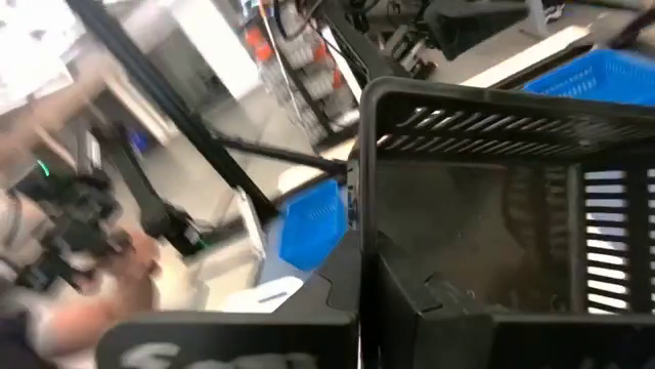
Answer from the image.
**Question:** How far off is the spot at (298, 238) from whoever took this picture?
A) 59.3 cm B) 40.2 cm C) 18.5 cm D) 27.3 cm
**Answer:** A) 59.3 cm

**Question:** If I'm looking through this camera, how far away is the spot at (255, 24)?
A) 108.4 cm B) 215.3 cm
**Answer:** B) 215.3 cm

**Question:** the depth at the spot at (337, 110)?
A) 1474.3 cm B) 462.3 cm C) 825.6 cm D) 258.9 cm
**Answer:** D) 258.9 cm

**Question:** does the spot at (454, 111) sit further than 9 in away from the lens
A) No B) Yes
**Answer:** A) No

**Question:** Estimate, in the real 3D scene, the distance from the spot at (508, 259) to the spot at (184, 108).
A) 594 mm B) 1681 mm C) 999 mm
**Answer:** A) 594 mm

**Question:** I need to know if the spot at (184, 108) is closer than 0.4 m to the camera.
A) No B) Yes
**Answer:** A) No

